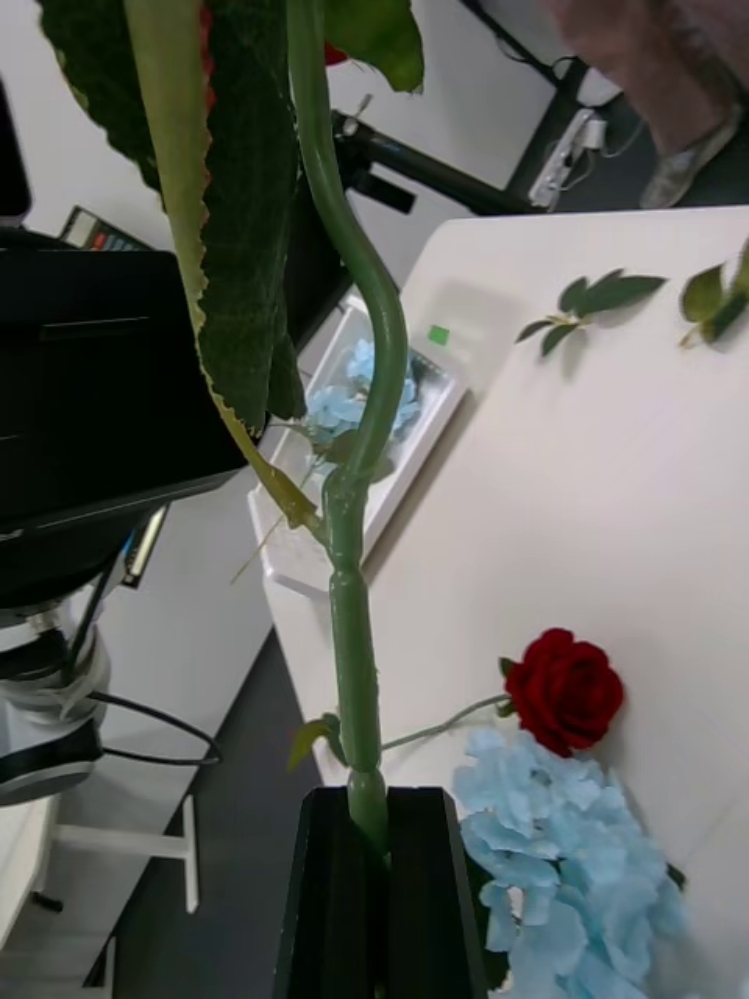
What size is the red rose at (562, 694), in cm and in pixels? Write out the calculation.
Actual size ≈ 7.7 cm
Endpoints: (533, 733), (599, 648)
Apparent size = √((599 − 533)² + (733 − 648)²) = 108 px
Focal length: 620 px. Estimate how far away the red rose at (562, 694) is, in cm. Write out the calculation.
Distance = focal length × actual size ÷ apparent size = 620 × 7.7 ÷ 108 = 44.2 cm
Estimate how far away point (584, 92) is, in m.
2.156
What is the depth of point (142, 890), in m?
3.449
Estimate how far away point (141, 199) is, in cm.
206.4
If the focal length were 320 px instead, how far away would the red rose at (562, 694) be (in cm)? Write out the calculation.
Distance = focal length × actual size ÷ apparent size = 320 × 7.7 ÷ 108 = 22.8 cm
